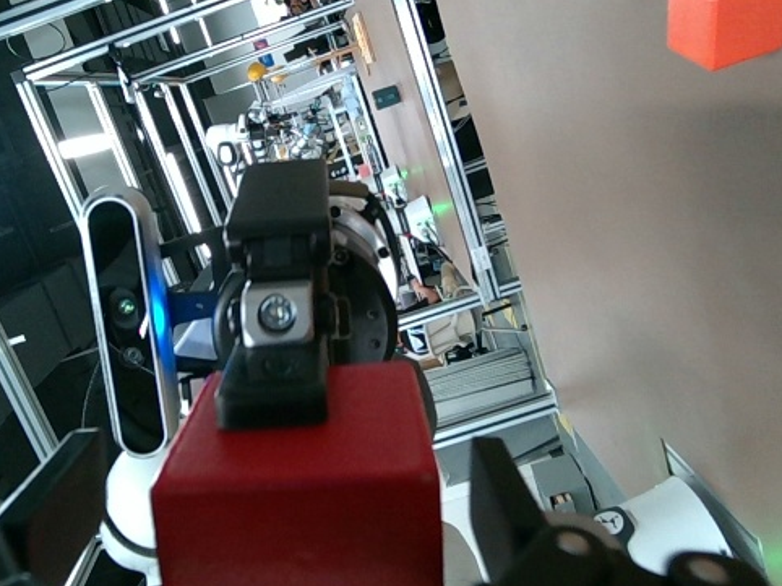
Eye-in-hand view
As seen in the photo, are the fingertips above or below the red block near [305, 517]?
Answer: above
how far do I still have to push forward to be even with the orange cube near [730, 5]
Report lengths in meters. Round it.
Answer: 0.23 meters
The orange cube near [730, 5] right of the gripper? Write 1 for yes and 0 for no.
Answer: 1
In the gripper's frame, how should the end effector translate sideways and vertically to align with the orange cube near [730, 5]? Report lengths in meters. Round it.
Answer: right by 0.25 meters, up by 0.16 meters
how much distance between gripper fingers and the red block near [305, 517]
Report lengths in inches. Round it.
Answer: 1 inch
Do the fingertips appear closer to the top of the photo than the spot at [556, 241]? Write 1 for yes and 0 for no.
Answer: 0
